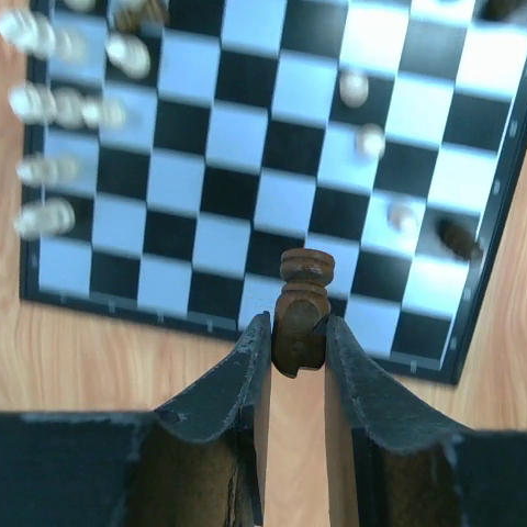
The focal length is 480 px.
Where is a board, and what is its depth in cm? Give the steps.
Pixel: (230, 180)
Edge pixels: (78, 177), (510, 192)
Size in the image = √((510 − 78)² + (192 − 177)²) = 432 px
True size ≈ 24.9 cm
Distance from the camera = focal length × true size ÷ size in the image = 480 × 24.9 ÷ 432 = 27.7 cm
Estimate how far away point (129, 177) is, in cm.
27.7
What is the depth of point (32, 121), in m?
0.273
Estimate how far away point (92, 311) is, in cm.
30.0
